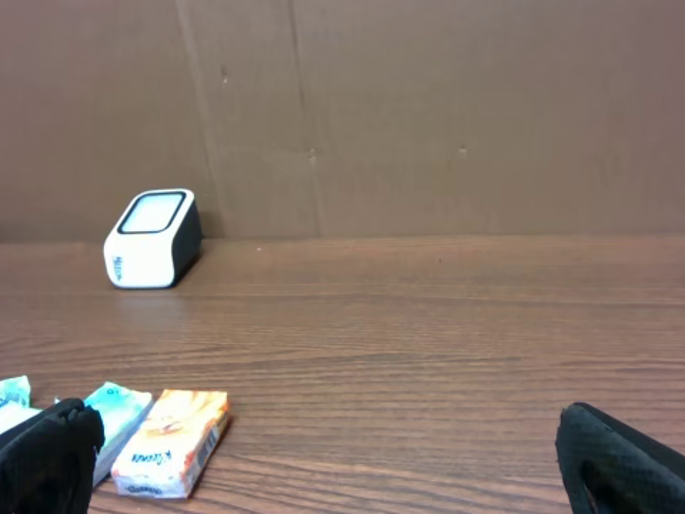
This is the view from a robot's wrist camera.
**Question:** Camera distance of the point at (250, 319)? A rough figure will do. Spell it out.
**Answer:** Forty-eight centimetres.

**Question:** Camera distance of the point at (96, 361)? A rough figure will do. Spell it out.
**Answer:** Forty-four centimetres.

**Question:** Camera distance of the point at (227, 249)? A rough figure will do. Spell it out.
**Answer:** Sixty-five centimetres.

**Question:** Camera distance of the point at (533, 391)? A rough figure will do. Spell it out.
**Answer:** Thirty-five centimetres.

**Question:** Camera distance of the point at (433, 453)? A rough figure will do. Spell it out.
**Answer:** Thirty-one centimetres.

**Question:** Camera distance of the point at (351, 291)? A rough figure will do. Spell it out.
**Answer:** Fifty-one centimetres.

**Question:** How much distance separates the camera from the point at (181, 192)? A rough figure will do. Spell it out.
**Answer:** Sixty-one centimetres.

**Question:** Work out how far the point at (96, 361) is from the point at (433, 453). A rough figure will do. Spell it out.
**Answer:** Thirty-two centimetres.

